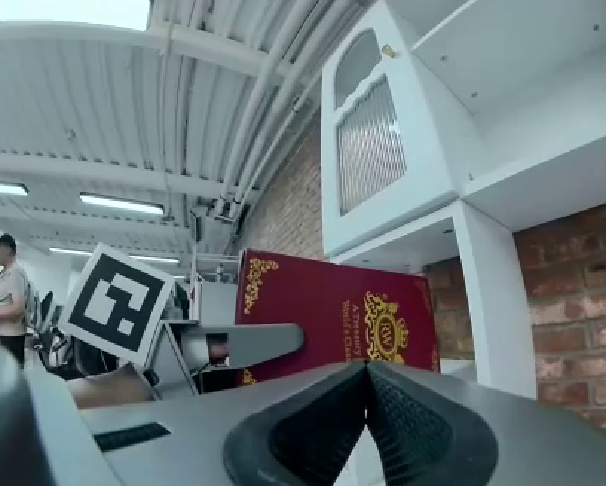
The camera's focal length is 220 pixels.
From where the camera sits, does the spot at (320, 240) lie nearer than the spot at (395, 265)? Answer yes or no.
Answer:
no
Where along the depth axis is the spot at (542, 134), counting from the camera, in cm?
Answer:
25.4
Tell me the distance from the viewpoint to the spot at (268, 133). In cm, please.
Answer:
175.5
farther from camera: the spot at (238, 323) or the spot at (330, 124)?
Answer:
spot at (330, 124)
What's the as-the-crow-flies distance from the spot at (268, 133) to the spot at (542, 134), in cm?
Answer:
180.0
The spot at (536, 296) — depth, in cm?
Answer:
28.5
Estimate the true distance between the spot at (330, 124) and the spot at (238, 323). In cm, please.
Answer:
50.5
